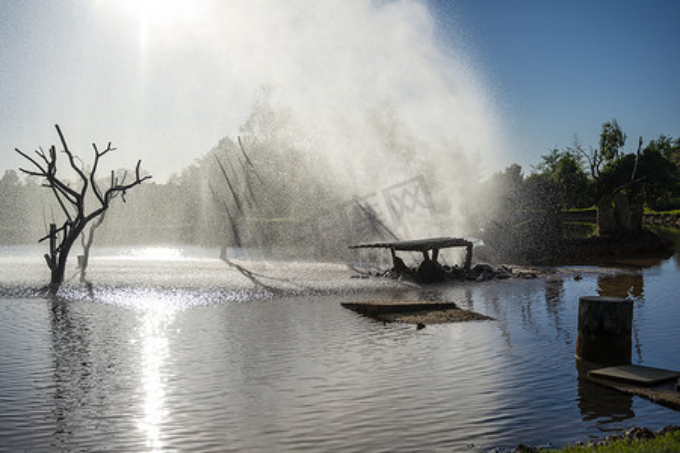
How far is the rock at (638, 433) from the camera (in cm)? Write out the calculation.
Opposite edges: (625, 433), (655, 433)
Physical size ≈ 35.0 cm
Apparent size = 655 − 625 = 30 px
Focal length ≈ 660 px
Depth = focal length × physical size / apparent size = 660 × 35.0 / 30 = 770.0 cm
